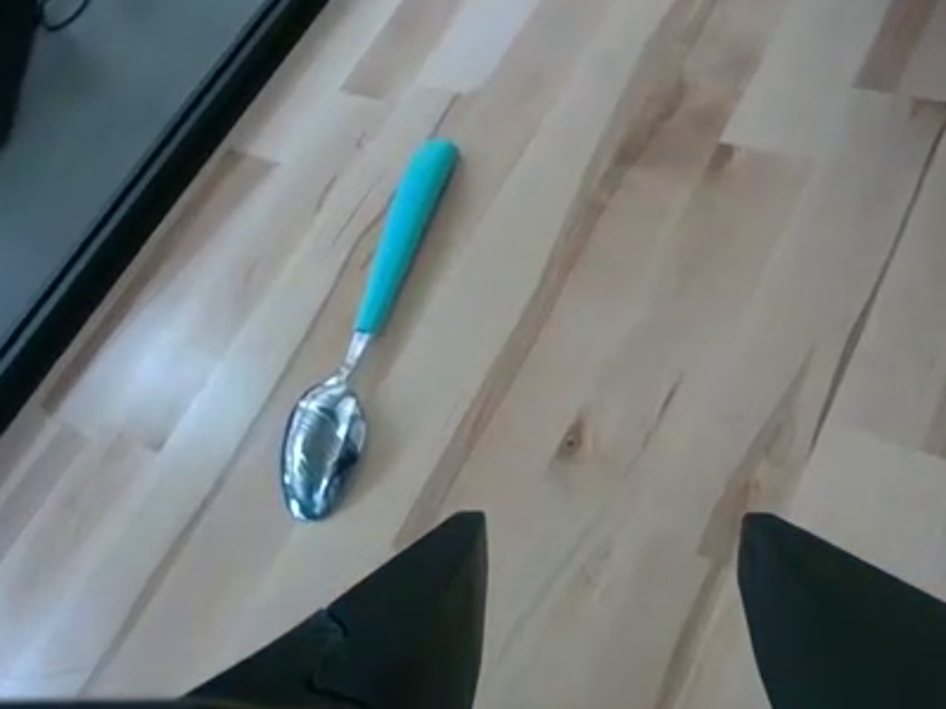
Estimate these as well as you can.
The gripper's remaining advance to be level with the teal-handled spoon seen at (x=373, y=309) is 24 cm.
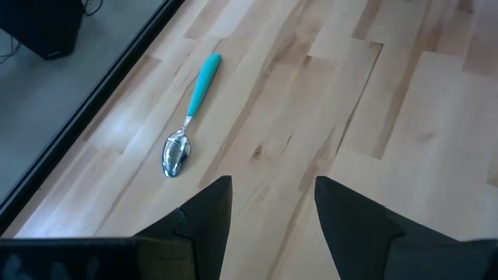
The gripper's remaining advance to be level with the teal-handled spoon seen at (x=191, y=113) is 24 cm.
